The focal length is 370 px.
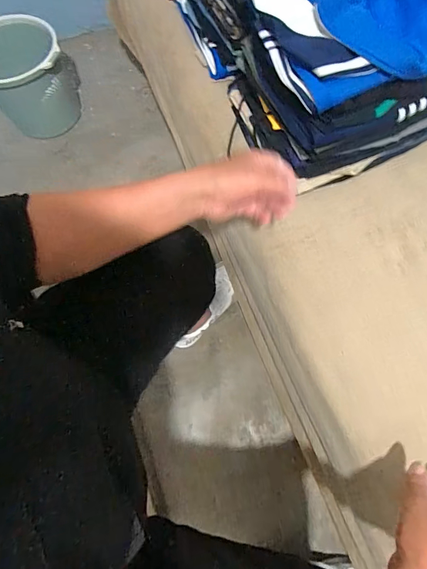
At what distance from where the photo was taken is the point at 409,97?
46.1 centimetres

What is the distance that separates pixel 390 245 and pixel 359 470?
13.17 inches

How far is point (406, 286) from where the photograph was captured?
59.5 cm

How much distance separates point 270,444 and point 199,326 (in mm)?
289

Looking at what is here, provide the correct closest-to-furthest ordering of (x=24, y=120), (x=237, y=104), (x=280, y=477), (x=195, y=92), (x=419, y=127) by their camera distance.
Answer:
(x=419, y=127) < (x=237, y=104) < (x=195, y=92) < (x=280, y=477) < (x=24, y=120)

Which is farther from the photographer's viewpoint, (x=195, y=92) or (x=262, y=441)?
(x=262, y=441)

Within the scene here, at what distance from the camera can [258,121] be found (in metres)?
0.611

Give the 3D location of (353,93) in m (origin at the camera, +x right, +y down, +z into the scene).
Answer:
(0.181, -0.248, 0.432)

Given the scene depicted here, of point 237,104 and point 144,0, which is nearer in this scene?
point 237,104

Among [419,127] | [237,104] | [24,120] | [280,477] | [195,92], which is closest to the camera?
[419,127]

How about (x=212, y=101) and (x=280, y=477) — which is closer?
(x=212, y=101)

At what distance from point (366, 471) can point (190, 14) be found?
0.903m

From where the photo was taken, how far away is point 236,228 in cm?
67.2

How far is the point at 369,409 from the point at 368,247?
9.64 inches

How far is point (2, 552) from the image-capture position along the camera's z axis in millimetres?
377

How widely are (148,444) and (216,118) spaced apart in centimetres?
70.2

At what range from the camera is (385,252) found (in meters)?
0.605

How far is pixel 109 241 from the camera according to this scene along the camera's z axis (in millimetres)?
435

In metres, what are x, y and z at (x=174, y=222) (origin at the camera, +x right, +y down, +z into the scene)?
(-0.046, -0.077, 0.446)

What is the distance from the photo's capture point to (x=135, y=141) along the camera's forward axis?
3.619 ft

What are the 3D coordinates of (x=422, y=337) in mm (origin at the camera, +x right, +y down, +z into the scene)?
(324, 77, 575)

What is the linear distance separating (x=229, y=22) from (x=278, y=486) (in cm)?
91.7

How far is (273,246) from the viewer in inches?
23.81
